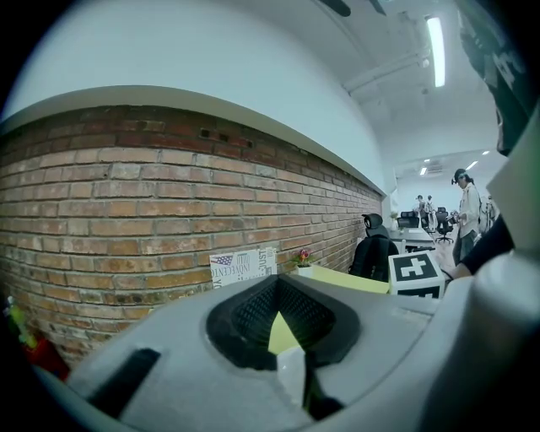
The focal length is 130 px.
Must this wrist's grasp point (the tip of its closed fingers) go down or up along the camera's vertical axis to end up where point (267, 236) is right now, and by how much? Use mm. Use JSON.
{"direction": "down", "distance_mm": 45}

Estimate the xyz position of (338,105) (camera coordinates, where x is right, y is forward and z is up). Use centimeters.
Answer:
(60.4, 87.9, 101.3)

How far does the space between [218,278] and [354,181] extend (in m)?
1.497

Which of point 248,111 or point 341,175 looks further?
point 341,175

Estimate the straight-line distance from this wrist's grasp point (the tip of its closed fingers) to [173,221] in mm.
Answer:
407

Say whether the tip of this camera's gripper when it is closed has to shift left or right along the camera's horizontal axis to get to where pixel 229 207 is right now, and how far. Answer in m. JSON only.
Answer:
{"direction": "left", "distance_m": 0.173}

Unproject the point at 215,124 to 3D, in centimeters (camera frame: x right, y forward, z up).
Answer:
(-23.4, 42.8, 36.7)

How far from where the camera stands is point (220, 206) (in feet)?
1.457

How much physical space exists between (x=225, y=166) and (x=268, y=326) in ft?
1.639

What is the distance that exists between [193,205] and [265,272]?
0.365 meters

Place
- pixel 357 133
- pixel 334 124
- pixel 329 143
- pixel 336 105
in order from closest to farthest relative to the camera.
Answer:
pixel 329 143 → pixel 334 124 → pixel 336 105 → pixel 357 133

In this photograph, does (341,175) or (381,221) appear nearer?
(341,175)

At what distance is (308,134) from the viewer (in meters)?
0.547

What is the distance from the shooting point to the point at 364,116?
1.569 m

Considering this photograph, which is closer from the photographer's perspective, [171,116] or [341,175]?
[171,116]

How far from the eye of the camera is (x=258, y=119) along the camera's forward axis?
0.426 m

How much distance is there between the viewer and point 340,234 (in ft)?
3.179

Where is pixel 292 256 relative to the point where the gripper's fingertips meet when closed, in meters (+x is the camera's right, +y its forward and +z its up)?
(0.092, 0.531, -0.163)

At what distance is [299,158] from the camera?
709 millimetres

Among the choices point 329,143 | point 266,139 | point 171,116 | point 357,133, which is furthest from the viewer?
point 357,133

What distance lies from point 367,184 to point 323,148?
1.154 m

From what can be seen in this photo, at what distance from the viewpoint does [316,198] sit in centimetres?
78.7

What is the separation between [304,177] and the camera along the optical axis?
0.723m

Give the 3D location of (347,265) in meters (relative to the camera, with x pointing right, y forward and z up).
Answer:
(0.701, 1.062, -0.482)

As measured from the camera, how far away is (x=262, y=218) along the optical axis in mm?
547

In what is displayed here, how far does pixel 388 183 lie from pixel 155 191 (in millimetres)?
3336

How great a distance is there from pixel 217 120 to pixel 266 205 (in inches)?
16.70
